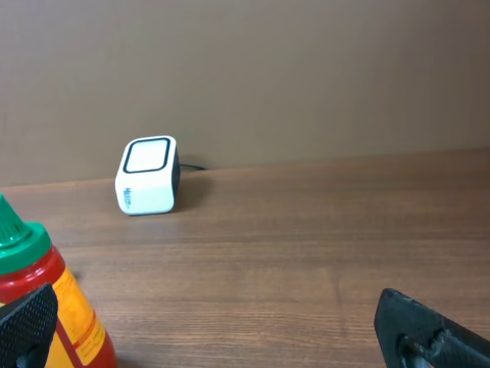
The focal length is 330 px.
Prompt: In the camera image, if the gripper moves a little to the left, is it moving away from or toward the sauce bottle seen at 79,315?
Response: toward

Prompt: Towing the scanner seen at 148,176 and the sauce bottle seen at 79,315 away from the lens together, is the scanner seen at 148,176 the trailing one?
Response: no

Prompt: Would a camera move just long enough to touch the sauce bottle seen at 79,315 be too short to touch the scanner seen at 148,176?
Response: yes

